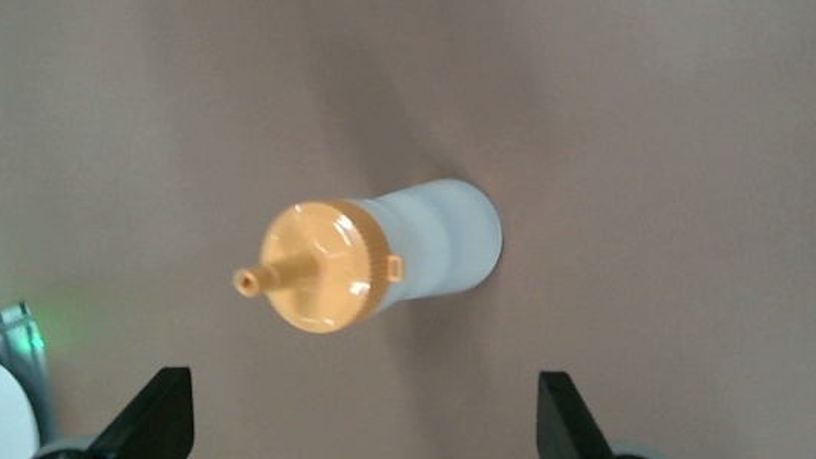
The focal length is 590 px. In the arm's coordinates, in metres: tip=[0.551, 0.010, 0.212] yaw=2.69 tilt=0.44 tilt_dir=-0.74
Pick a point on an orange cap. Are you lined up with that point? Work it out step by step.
Orange cap: at (325, 272)
Going straight down, the gripper lands at: (532, 267)
Offset right in the image ≈ -0.049 m
Offset up in the image ≈ 0.019 m
Image right, in the arm's axes = (cos(yaw), sin(yaw)) = (cos(2.69), sin(2.69)) = (-0.900, 0.436)
Image up, in the arm's axes = (-sin(yaw), cos(yaw)) = (-0.436, -0.900)
Move = offset right × image right + offset up × image up = -0.049 × (-0.900, 0.436) + 0.019 × (-0.436, -0.900) = (0.036, -0.038) m
Goal = tip + move = (0.551, 0.010) + (0.036, -0.038) = (0.587, -0.028) m
Distance to move = √(0.036² + (-0.038)²) = 0.052 m
Lined up (within 0.02 m)? 0.052 ≥ 0.02, so no
